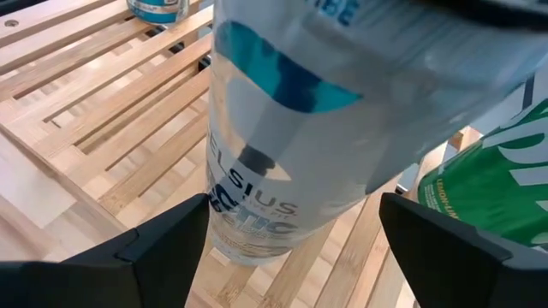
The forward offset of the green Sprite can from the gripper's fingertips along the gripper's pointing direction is 0.038 m.
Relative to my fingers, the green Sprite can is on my right.
